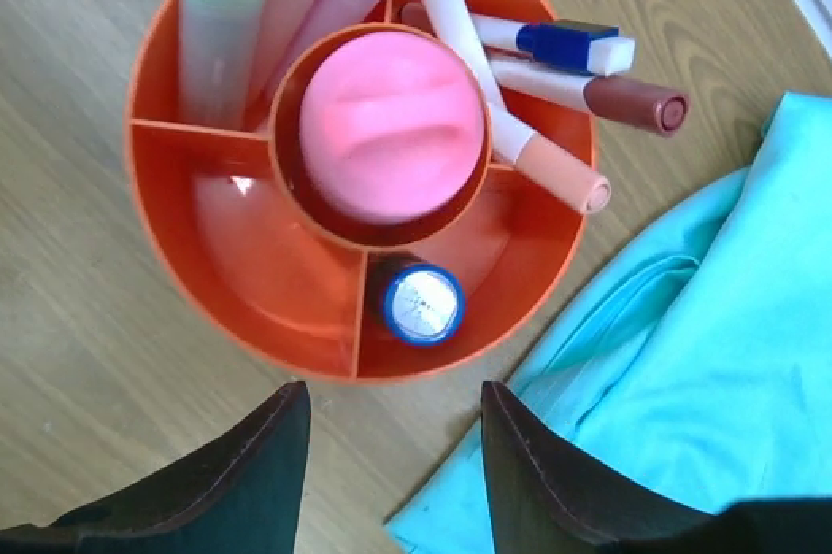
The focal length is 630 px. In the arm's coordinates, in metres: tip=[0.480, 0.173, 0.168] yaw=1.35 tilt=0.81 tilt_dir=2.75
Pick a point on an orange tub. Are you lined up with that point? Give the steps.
Orange tub: pixel (267, 275)
Where the gripper would land if lowered vertically: (367, 358)
Offset right in the image: about -0.035 m
Offset up in the image: about 0.027 m
Image right, in the arm's axes = (cos(yaw), sin(yaw)) = (cos(1.35), sin(1.35)) = (0.219, 0.976)
Image up, in the arm's axes = (-sin(yaw), cos(yaw)) = (-0.976, 0.219)
Move = offset right * image right + offset up * image up = -0.035 * (0.219, 0.976) + 0.027 * (-0.976, 0.219) = (-0.034, -0.028) m
New position = tip + move = (0.480, 0.173) + (-0.034, -0.028) = (0.446, 0.145) m
Distance to move = sqrt((-0.034)^2 + (-0.028)^2) = 0.044 m
Lined up (within 0.02 m)? 0.044 >= 0.02, so no
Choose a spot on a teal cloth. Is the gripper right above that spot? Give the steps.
Teal cloth: pixel (737, 359)
Where the gripper would land if lowered vertically: (367, 358)
Offset right in the image: about 0.192 m
Offset up in the image: about -0.017 m
Image right, in the arm's axes = (cos(yaw), sin(yaw)) = (cos(1.35), sin(1.35)) = (0.219, 0.976)
Image up, in the arm's axes = (-sin(yaw), cos(yaw)) = (-0.976, 0.219)
Move = offset right * image right + offset up * image up = 0.192 * (0.219, 0.976) + (-0.017) * (-0.976, 0.219) = (0.059, 0.184) m
New position = tip + move = (0.480, 0.173) + (0.059, 0.184) = (0.539, 0.357) m
Distance to move = sqrt(0.059^2 + 0.184^2) = 0.193 m
Lined up (within 0.02 m)? 0.193 >= 0.02, so no
